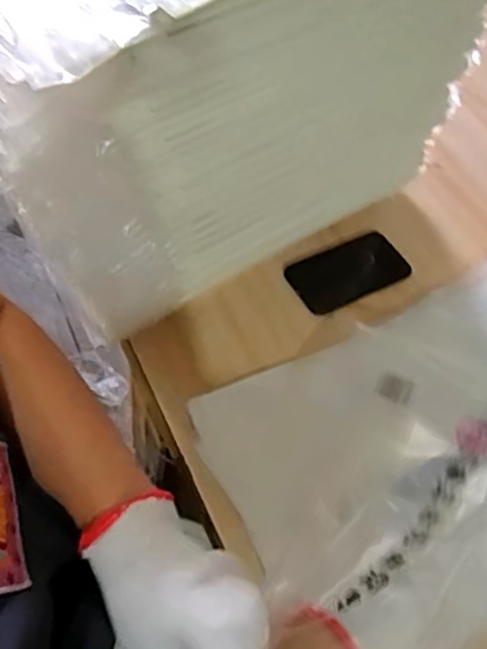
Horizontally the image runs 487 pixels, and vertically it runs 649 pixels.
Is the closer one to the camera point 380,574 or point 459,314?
point 380,574

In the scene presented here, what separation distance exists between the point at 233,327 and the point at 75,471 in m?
0.348

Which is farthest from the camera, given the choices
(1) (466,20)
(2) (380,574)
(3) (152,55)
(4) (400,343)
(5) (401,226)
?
(5) (401,226)

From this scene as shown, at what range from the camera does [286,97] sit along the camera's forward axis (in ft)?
1.585

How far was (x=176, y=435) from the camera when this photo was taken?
0.612 meters

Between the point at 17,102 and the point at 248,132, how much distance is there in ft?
0.650

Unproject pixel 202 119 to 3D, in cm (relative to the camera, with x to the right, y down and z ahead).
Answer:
(-3.1, -15.0, 43.0)

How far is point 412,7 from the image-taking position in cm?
48.4

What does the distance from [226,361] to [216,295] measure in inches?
3.51

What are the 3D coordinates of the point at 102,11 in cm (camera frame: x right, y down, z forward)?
(-7.9, -17.5, 32.3)

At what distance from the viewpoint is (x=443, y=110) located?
70.7cm

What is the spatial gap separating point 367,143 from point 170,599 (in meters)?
0.473

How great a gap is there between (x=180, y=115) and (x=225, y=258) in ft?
0.768

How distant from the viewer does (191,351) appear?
2.170ft

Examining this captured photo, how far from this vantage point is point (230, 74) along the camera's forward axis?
41.6 cm

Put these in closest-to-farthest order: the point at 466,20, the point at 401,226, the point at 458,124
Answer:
1. the point at 466,20
2. the point at 401,226
3. the point at 458,124

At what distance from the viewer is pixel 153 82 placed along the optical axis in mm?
380

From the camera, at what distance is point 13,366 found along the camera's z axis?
38.6cm

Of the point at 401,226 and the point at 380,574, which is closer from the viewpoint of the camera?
the point at 380,574

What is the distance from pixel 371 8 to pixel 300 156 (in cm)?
14.4

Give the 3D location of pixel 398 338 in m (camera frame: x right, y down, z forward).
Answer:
(0.164, 0.014, 0.663)

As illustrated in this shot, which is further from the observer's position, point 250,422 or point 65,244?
point 250,422

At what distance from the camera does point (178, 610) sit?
11.64 inches
